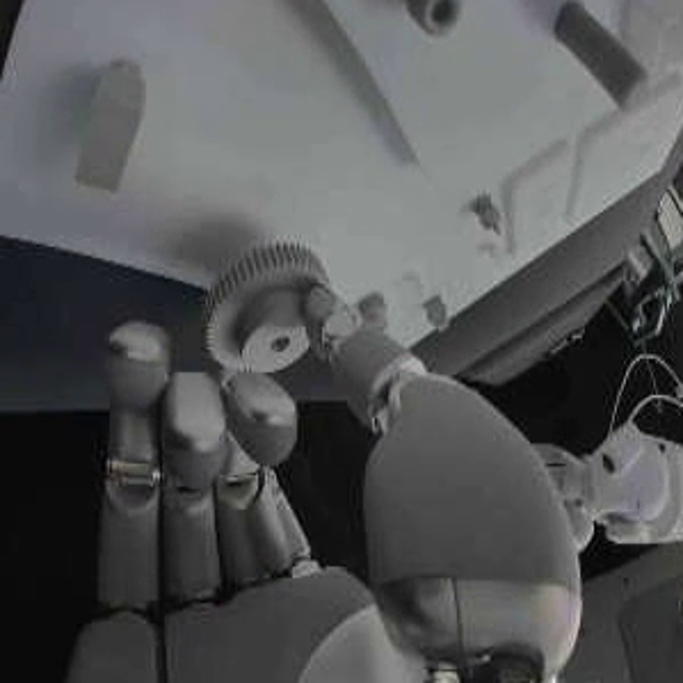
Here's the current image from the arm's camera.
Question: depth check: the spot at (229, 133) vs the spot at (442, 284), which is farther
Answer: The spot at (442, 284).

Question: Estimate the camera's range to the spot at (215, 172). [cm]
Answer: Approx. 10.6 centimeters.

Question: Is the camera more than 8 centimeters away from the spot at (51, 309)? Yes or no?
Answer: Yes.

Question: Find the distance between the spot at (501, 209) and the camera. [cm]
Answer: Approx. 20.4 centimeters.

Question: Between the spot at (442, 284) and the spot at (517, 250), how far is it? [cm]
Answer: Approx. 8.3 centimeters.

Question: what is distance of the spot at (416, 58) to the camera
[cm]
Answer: Approx. 8.7 centimeters.

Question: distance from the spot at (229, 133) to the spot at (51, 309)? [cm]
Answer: Approx. 10.9 centimeters.

